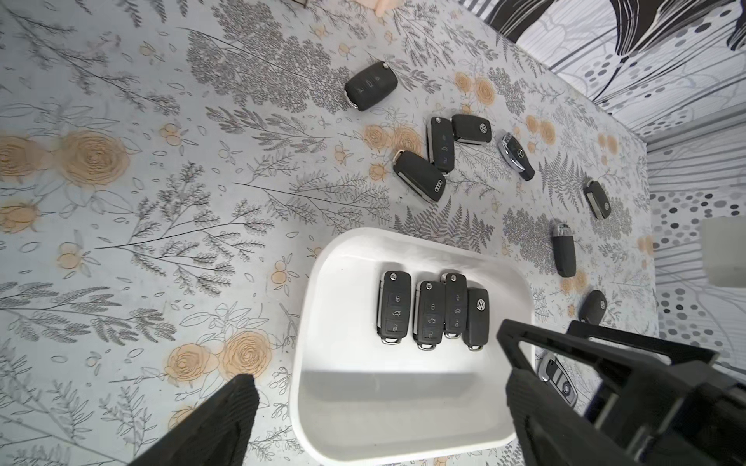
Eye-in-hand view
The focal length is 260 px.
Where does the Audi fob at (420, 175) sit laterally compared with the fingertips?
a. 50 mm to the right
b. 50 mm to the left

a

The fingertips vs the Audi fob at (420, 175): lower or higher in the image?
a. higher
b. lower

b

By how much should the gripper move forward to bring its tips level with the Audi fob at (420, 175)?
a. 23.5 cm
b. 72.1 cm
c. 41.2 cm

a

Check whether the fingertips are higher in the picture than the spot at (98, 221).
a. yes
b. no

b

